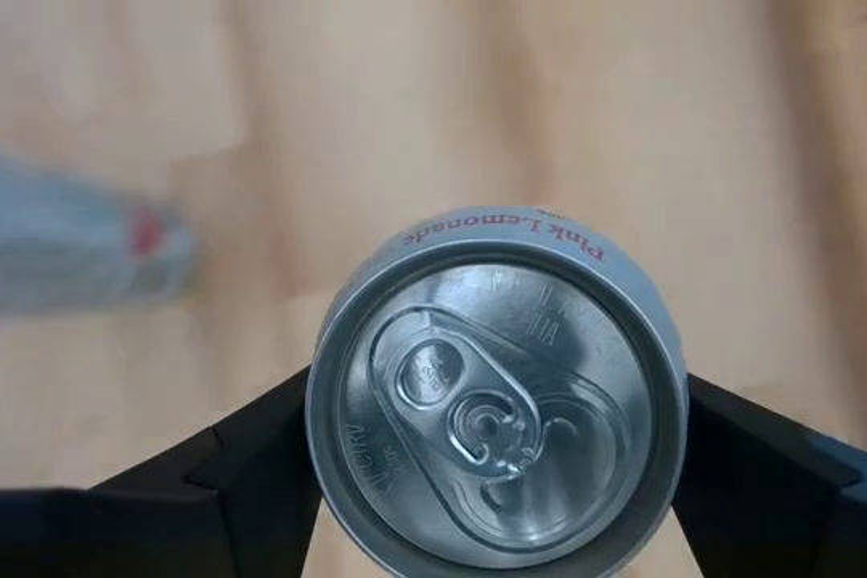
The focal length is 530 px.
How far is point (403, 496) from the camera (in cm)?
8.2
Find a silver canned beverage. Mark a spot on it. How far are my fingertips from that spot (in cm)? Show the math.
Where the fingertips would meet: pixel (495, 382), depth ≈ 10.9 cm
Silver canned beverage: pixel (498, 398), depth ≈ 8.0 cm
Forward = object depth − fingertip depth = 8.0 − 10.9 = -2.9 cm
Right of the fingertips ≈ -0.2 cm
Down from the fingertips ≈ -0.2 cm
Straight-line distance = √(forward² + right² + down²) = √((-2.9)² + (-0.2)² + (-0.2)²) = 2.9 cm
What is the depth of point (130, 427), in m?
0.259
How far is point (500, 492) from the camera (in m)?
0.080
